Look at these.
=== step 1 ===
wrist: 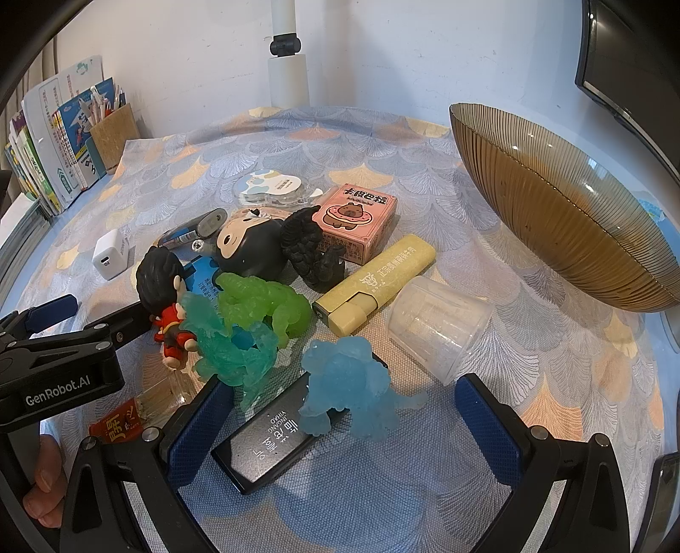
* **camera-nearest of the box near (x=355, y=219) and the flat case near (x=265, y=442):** The flat case.
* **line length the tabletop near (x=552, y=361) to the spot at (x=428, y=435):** 9 cm.
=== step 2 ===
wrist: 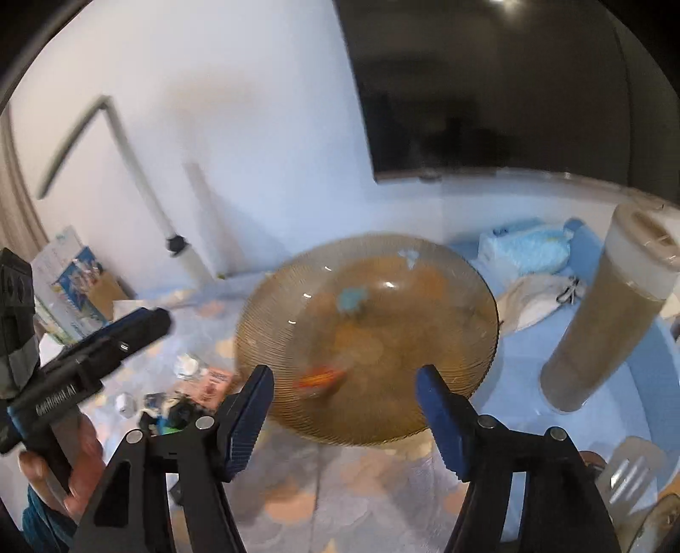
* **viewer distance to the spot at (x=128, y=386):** 34 cm.
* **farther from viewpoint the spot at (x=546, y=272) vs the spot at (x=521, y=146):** The spot at (x=546, y=272).
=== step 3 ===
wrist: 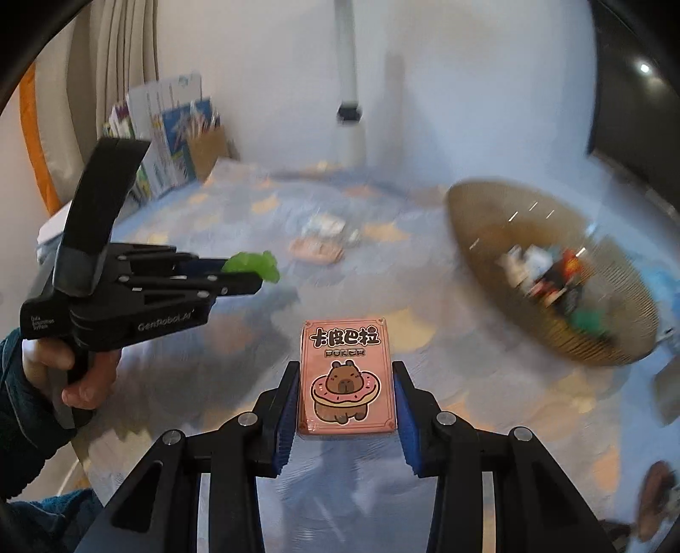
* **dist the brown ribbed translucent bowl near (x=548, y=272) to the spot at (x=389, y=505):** 26 cm.
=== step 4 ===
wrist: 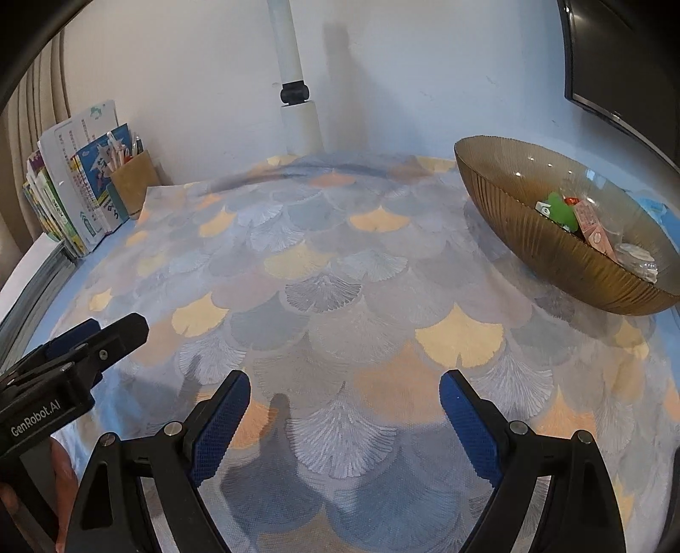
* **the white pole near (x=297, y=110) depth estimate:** 26 cm.
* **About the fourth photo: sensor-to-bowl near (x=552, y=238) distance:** 11 cm.
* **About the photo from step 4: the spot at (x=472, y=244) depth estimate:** 21 cm.
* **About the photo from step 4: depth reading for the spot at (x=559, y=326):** 14 cm.
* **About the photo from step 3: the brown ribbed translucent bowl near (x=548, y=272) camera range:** 21 cm.
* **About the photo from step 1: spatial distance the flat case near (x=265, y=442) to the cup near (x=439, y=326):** 10 cm.
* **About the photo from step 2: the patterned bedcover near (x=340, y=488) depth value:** 20 cm.
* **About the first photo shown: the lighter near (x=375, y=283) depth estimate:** 13 cm.
